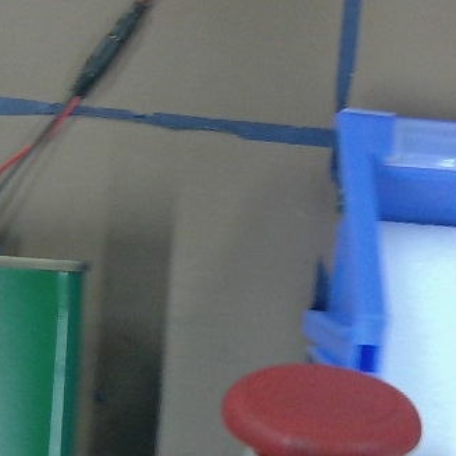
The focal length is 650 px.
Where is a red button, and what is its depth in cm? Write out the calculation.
Position in the image: (321, 423)
Edges: (223, 408), (418, 440)
Size in pixels = √((418 - 223)² + (440 - 408)²) = 198 px
Actual size ≈ 3.9 cm
Depth = focal length · actual size / size in pixels = 650 · 3.9 / 198 = 12.8 cm
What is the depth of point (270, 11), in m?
0.357
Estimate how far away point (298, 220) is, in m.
0.371
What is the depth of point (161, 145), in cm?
36.3
